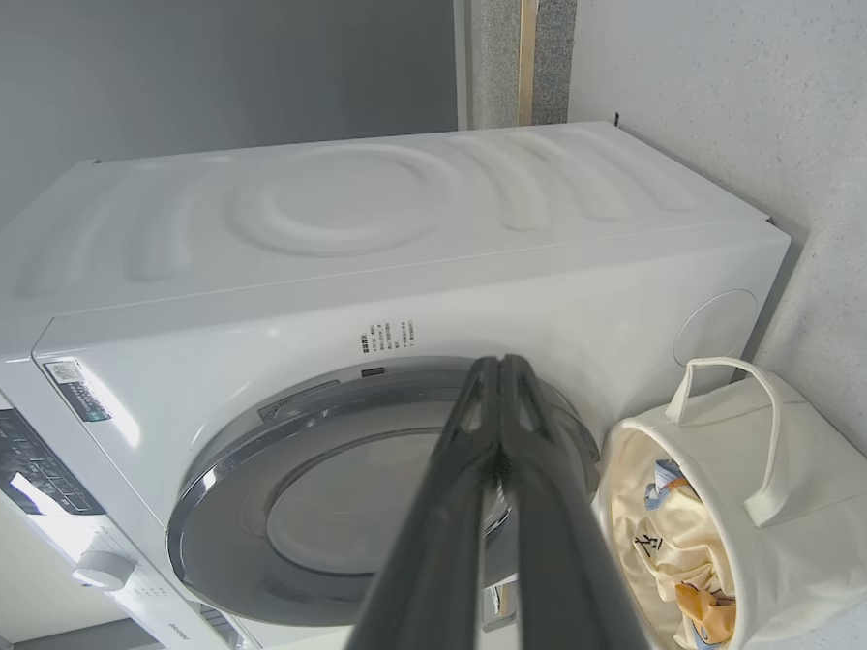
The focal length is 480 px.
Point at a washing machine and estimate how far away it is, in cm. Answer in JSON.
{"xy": [183, 363], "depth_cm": 39.4}
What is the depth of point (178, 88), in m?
0.968
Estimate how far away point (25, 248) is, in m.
0.427
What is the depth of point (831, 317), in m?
0.502
